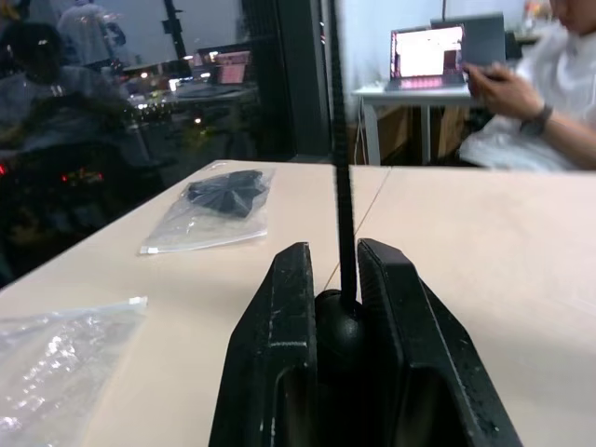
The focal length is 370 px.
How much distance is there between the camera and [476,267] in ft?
1.254

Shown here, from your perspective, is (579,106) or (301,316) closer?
(301,316)

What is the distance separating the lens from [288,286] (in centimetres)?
7.5

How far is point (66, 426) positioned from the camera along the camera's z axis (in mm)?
288

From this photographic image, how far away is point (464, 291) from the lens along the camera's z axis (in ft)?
1.164

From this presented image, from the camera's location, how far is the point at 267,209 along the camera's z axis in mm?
580

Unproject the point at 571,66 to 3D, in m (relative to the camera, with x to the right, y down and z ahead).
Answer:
(0.614, -0.359, 0.814)

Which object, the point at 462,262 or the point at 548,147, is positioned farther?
the point at 548,147

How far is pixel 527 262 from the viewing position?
1.234 feet

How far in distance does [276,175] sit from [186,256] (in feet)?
0.900

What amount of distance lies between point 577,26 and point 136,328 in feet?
3.422

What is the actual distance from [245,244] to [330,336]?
1.435ft

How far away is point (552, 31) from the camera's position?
34.03 inches

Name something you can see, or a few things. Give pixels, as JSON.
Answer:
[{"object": "thin black cord", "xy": [344, 186]}]

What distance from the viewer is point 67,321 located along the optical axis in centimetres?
40.4

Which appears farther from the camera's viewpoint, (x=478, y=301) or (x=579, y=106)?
(x=579, y=106)

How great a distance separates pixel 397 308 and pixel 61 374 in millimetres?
381

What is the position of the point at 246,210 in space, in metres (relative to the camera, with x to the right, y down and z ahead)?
(-0.082, -0.023, 0.584)
